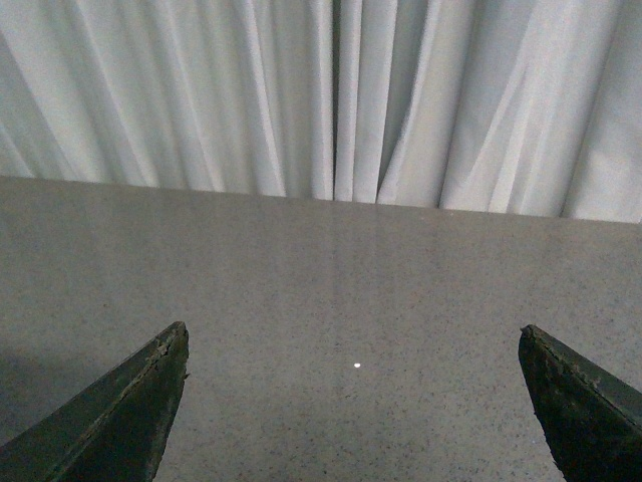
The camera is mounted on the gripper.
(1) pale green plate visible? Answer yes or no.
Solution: no
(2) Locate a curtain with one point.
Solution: (x=331, y=90)
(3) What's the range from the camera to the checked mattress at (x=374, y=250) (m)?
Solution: There isn't a checked mattress in this view.
